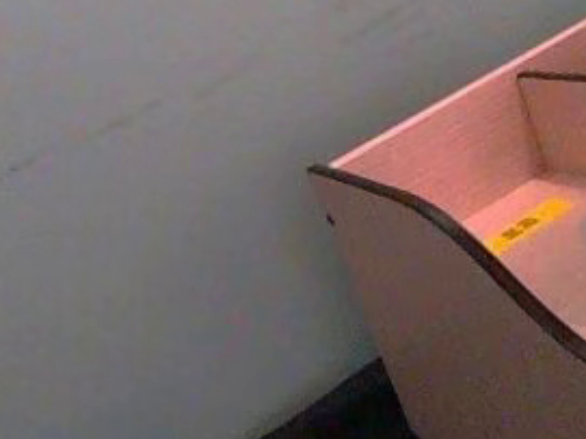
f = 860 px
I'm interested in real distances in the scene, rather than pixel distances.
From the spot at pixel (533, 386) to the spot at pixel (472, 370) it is 1.6 inches.
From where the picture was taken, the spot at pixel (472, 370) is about 16.0 inches away.
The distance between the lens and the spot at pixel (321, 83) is 20.1 inches.
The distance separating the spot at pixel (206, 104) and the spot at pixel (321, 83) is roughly 2.9 inches.
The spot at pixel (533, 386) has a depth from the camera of 14.6 inches.
